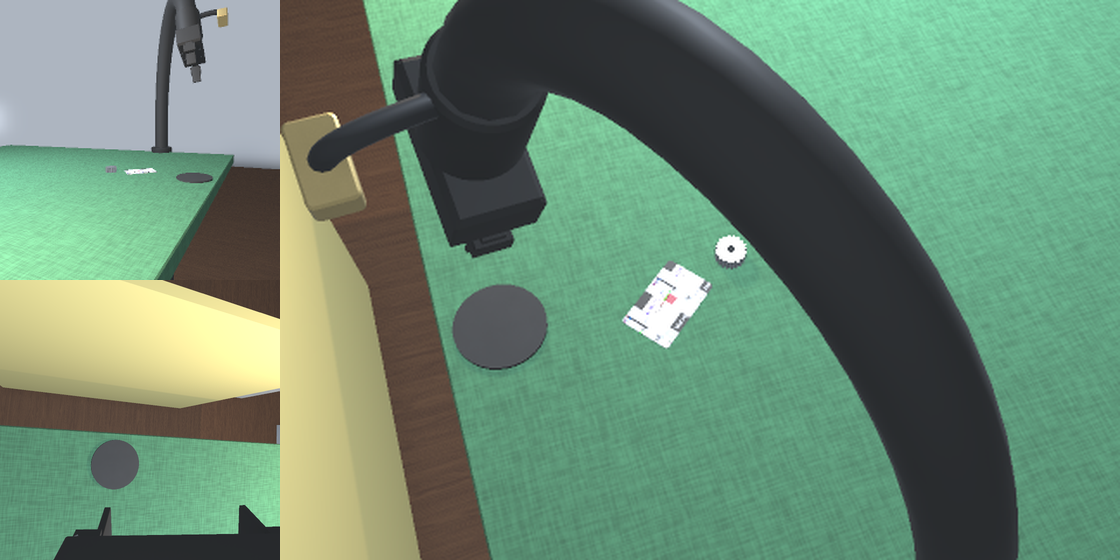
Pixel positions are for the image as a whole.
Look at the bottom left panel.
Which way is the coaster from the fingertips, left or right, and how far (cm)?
7.2 to the left

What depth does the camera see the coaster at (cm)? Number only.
40.0

